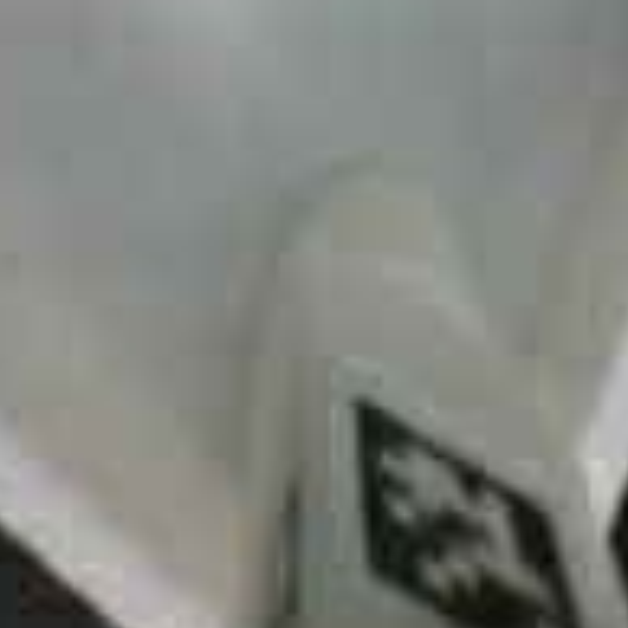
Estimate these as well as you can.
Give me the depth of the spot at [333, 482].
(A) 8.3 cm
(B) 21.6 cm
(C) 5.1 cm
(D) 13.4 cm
A

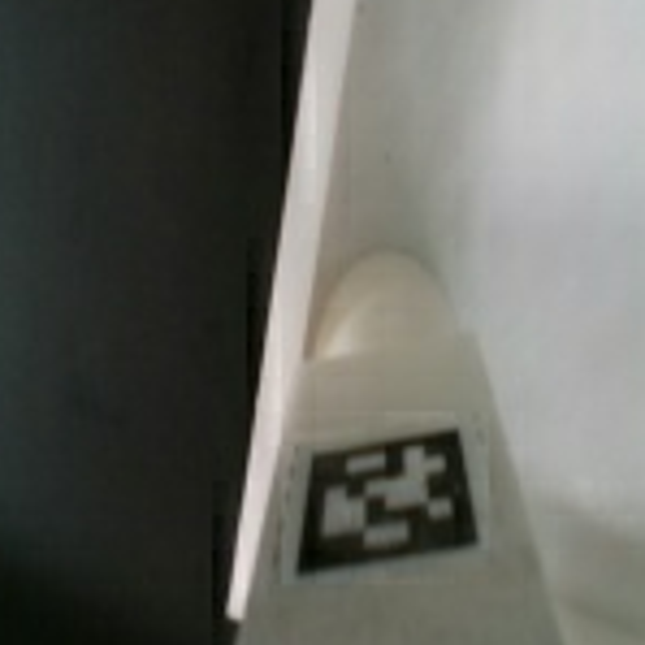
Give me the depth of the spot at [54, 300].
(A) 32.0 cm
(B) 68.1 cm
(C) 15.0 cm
C

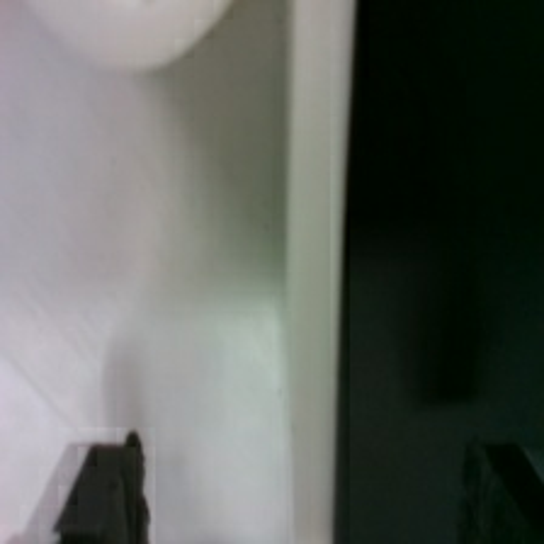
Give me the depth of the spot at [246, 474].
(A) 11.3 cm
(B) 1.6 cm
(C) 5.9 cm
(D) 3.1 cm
A

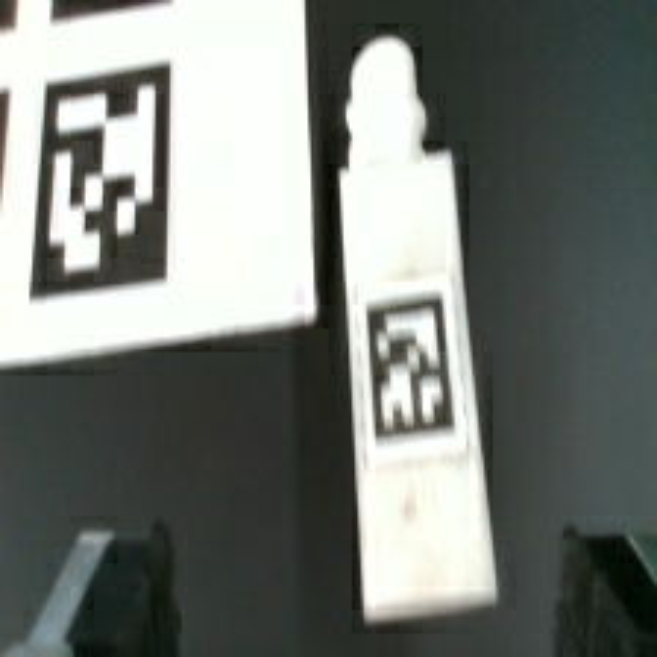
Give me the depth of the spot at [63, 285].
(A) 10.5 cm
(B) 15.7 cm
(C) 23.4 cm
B

